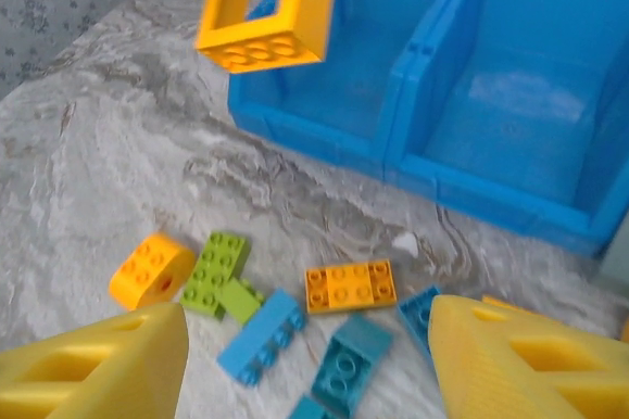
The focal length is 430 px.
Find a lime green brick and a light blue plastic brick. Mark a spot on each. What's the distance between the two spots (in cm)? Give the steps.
Lime green brick: at (222, 258), depth ≈ 33.3 cm
Light blue plastic brick: at (265, 334), depth ≈ 28.3 cm
Difference in the image plane ≈ 5.5 cm
Depth difference = 33.3 - 28.3 = 5.0 cm
Distance = √(difference in the image plane² + depth difference²) = √(5.5² + 5.0²) = 7.4 cm
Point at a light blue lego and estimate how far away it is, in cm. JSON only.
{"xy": [413, 309], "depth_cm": 29.2}
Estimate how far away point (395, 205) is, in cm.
36.1
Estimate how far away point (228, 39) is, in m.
0.220
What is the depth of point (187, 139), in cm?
44.3
